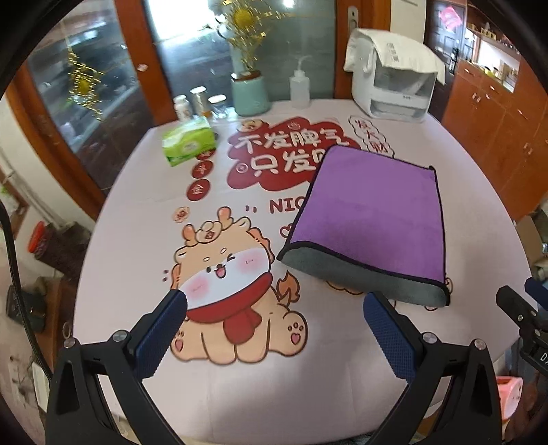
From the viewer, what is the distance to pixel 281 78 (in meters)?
0.60

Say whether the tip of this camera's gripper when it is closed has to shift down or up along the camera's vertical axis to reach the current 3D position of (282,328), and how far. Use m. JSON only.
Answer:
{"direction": "down", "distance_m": 0.100}

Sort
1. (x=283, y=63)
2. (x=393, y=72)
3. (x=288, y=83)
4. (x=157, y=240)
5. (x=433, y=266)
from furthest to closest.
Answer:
(x=288, y=83) > (x=283, y=63) > (x=393, y=72) > (x=157, y=240) > (x=433, y=266)

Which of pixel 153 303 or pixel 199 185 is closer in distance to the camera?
pixel 153 303

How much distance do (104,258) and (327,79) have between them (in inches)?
34.65

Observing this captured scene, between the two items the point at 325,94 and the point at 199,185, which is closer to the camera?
the point at 199,185

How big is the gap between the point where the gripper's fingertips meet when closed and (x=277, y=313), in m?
0.17

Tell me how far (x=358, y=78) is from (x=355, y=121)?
0.506ft

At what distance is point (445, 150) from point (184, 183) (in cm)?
76.4

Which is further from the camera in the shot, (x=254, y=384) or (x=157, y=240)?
(x=157, y=240)

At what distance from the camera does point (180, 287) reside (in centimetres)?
31.5

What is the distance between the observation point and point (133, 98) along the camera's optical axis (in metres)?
1.18

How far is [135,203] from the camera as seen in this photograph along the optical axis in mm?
433

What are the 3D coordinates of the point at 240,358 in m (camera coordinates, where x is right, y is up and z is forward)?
(-0.044, -0.175, 0.252)

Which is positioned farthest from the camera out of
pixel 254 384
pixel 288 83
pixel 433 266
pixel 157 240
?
pixel 288 83

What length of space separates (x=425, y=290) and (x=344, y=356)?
0.16 metres

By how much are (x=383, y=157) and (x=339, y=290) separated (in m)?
0.34

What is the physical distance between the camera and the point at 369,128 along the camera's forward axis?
51.8 centimetres

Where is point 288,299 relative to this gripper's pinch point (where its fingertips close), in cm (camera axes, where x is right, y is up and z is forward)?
(2.3, -6.3, 16.4)

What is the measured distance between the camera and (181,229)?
37.7cm

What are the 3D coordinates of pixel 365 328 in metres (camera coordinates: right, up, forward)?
(0.133, -0.139, 0.258)

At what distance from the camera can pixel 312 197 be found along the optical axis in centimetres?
38.5

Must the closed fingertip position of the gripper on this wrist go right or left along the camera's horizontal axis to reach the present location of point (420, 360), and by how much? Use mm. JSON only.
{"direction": "right", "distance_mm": 56}

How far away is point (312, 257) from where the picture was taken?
30.5 cm

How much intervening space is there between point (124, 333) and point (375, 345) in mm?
298

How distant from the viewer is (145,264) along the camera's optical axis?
1.127 feet

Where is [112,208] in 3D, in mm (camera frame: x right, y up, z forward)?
(-426, 62, 439)
